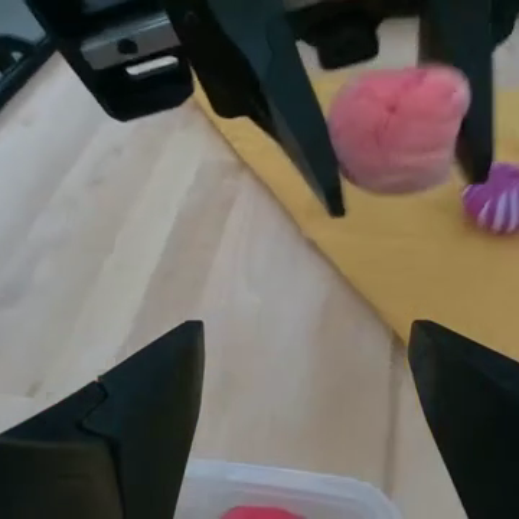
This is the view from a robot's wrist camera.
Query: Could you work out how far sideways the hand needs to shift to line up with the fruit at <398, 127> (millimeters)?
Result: right: 15
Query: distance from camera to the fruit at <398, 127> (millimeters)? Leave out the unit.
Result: 89
